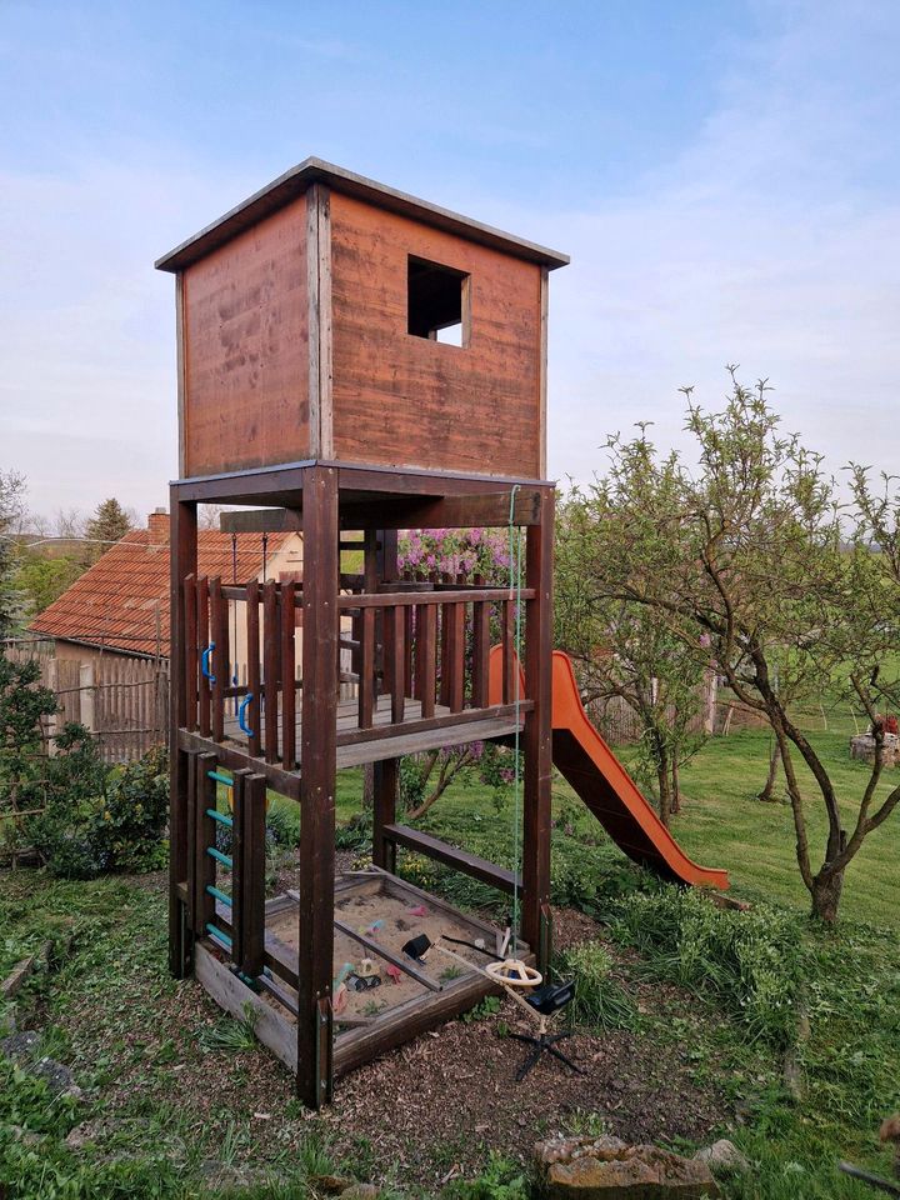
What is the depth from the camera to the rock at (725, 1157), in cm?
338.1
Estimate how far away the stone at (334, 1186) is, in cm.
317.2
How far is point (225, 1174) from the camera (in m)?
3.237
